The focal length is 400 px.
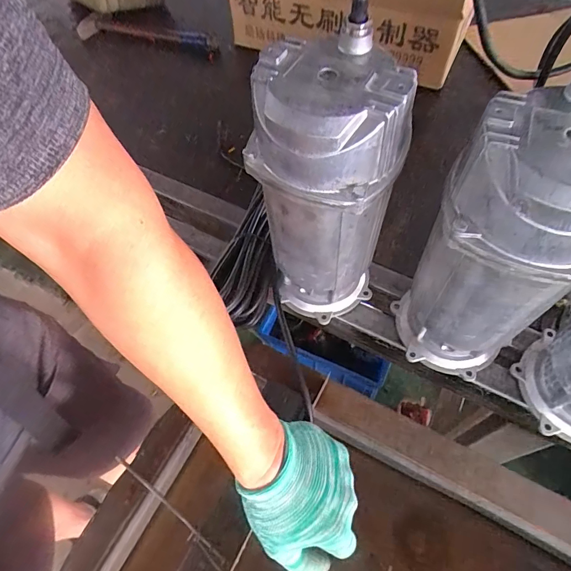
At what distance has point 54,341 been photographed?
0.49 m

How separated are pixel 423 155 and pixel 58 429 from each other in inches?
26.38

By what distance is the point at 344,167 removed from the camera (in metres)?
0.30

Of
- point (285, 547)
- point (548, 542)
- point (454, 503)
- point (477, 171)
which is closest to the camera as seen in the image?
point (477, 171)

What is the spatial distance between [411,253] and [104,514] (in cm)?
48.4

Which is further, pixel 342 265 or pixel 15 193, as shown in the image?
pixel 342 265

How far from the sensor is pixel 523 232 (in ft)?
0.87

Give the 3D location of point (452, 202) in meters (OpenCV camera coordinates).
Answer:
(0.128, -0.064, 0.310)

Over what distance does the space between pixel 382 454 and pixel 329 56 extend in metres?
0.42

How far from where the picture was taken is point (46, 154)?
0.644 ft

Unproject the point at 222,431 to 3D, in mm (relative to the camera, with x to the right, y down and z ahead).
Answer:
(-48, 111, 307)

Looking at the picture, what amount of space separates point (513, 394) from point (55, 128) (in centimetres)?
51.3

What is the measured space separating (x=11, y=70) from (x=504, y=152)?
276 millimetres

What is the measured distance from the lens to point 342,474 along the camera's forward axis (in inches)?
14.56

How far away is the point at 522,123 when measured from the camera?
265mm

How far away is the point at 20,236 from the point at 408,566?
0.54 m

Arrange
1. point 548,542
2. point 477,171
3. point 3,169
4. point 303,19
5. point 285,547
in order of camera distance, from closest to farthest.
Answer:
point 3,169 < point 477,171 < point 285,547 < point 548,542 < point 303,19

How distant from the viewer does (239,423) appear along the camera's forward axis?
0.31 m

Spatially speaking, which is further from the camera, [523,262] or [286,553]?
[286,553]

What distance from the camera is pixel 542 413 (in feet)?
1.46

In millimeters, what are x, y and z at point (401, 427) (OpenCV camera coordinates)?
(131, 161, 458)

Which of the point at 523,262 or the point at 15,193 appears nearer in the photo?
the point at 15,193

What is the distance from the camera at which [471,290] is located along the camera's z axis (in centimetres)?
34.0
